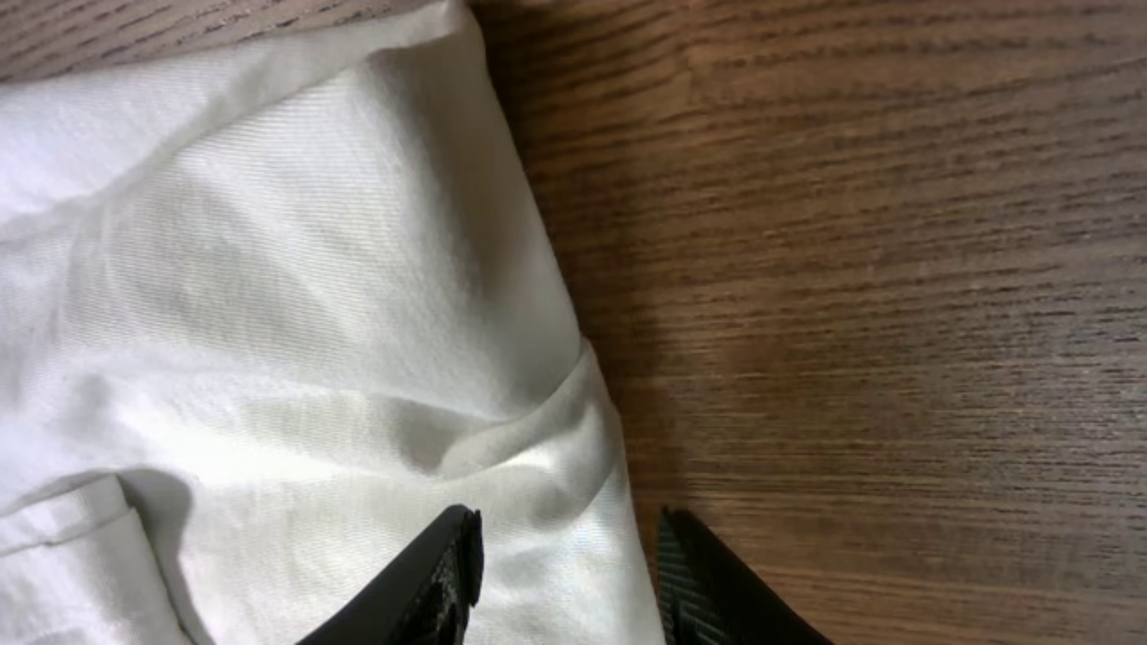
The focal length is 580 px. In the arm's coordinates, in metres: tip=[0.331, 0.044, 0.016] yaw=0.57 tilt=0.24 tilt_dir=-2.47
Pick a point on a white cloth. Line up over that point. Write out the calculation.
White cloth: at (293, 348)
Spot straight below the gripper: (599, 437)
Offset right in the image ≈ -0.068 m
Offset up in the image ≈ 0.013 m
Image right, in the arm's axes = (cos(yaw), sin(yaw)) = (cos(0.57), sin(0.57)) = (0.842, 0.540)
Image up, in the arm's axes = (-sin(yaw), cos(yaw)) = (-0.540, 0.842)
Move = offset right · image right + offset up · image up = -0.068 · (0.842, 0.540) + 0.013 · (-0.540, 0.842) = (-0.064, -0.026) m
Goal = tip + move = (0.331, 0.044) + (-0.064, -0.026) = (0.267, 0.018) m
Distance to move = √((-0.064)² + (-0.026)²) = 0.069 m
Lined up before the move (within 0.02 m)? 0.069 ≥ 0.02, so no
